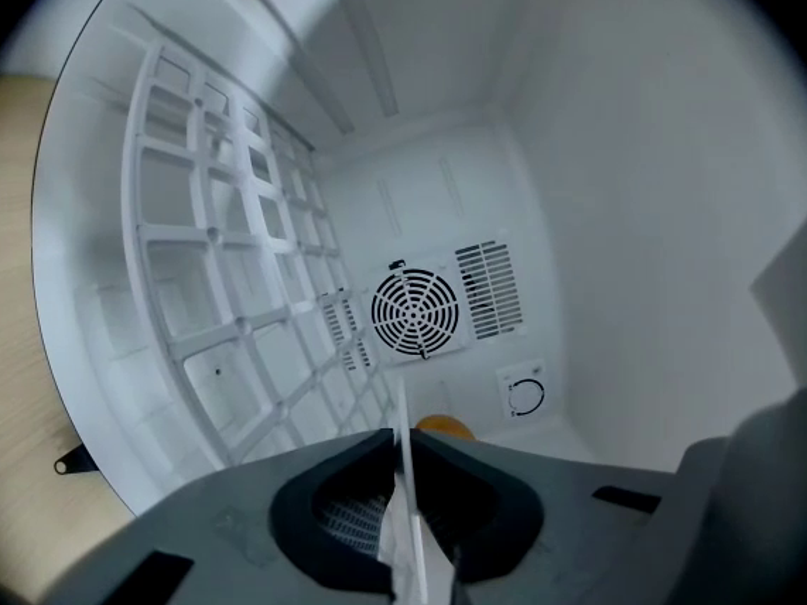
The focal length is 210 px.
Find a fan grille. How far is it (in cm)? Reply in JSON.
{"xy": [414, 304], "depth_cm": 18.0}
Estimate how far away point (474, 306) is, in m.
0.179
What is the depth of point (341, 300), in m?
0.156
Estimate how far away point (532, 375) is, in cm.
18.8
